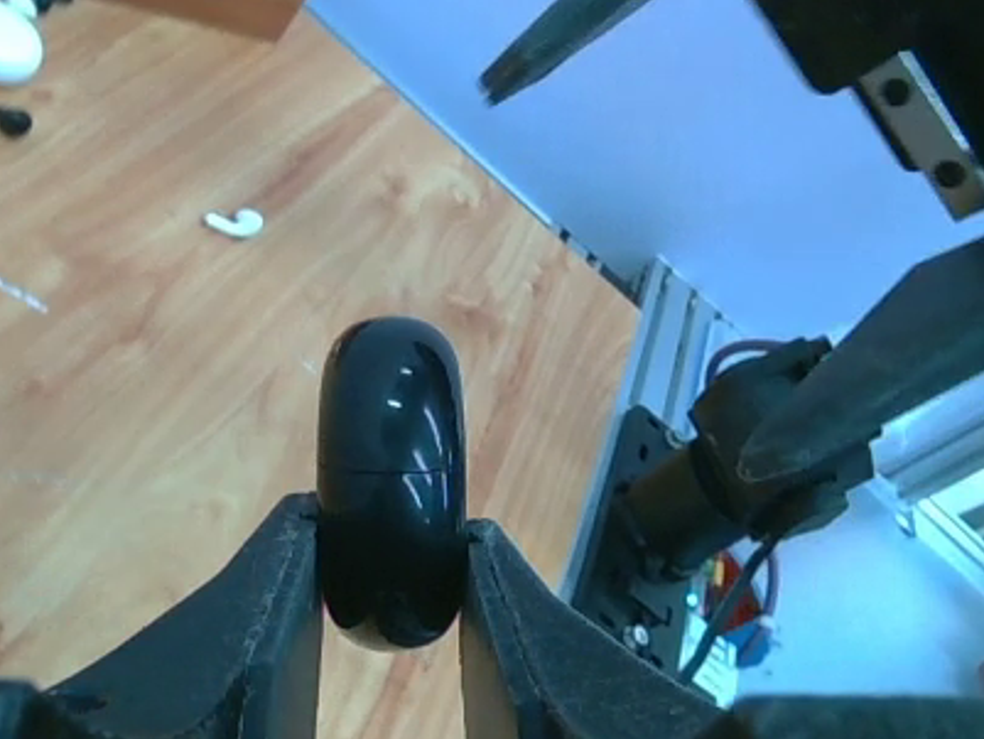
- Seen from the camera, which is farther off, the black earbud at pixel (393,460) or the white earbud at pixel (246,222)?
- The white earbud
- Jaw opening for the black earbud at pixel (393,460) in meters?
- 0.020 meters
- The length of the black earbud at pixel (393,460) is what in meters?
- 0.045 meters
